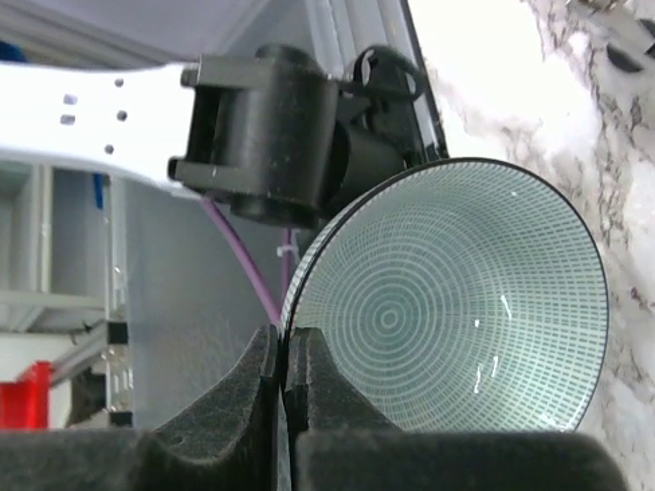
am i right that the spot at pixel (122, 114) is further from camera than the spot at pixel (137, 203)
=> No
Is it the case that the spot at pixel (444, 309) is closer to the camera than the spot at pixel (22, 348)?
=> Yes
between the spot at pixel (630, 435) and the spot at pixel (471, 121) which is further from camera
=> The spot at pixel (471, 121)
